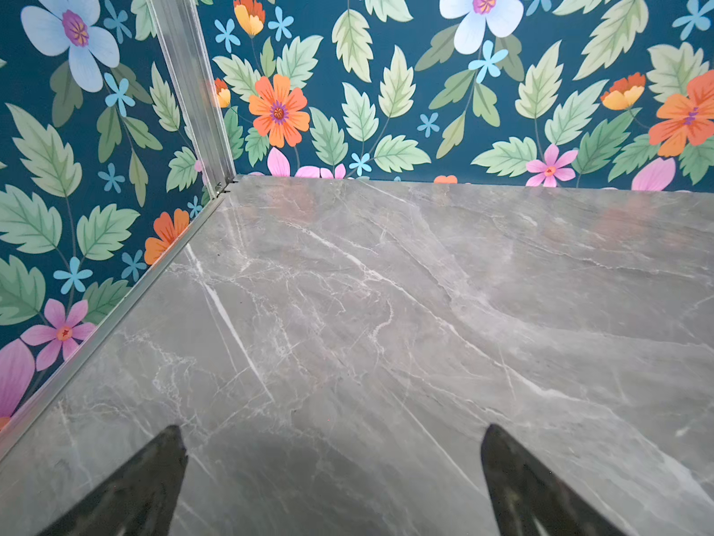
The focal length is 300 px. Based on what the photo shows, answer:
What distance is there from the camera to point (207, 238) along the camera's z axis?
0.329m

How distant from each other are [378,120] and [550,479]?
0.415 m

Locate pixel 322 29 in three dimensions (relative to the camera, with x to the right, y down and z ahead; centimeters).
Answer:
(-4.3, -27.1, 36.2)

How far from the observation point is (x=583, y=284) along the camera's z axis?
0.275 metres

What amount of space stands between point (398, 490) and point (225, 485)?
0.094m

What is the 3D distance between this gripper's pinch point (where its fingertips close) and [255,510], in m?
0.100

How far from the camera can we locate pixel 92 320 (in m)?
0.289

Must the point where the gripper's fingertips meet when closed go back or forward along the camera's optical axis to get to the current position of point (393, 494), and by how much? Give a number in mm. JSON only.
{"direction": "forward", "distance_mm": 64}

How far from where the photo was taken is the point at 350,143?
0.436 meters

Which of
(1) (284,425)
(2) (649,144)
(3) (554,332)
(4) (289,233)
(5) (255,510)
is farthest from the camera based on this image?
(2) (649,144)

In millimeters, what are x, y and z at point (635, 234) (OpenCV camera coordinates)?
(286, -32, 329)

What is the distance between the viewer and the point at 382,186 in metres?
0.420

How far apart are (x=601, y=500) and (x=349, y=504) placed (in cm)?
12.9

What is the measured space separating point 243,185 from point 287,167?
0.079 metres

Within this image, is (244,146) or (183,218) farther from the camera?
(244,146)

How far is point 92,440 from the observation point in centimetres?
17.4

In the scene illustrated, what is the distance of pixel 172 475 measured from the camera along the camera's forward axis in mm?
72

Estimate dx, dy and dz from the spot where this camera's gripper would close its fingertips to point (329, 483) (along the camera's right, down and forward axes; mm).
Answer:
(-9, 59, 67)

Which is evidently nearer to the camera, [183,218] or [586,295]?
[586,295]

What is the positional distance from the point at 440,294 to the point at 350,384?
0.111 m

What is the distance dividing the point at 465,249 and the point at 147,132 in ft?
1.275

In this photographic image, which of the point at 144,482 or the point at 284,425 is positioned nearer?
the point at 144,482

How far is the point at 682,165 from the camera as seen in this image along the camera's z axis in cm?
39.3

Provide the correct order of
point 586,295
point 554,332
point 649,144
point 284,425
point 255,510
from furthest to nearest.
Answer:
point 649,144
point 586,295
point 554,332
point 284,425
point 255,510

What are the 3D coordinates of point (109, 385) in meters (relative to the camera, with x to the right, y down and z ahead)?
(-0.176, 0.078, 0.200)

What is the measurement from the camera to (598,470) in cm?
17.0

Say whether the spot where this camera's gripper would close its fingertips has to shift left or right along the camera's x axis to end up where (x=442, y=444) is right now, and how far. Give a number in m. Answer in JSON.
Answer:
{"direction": "right", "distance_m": 0.055}
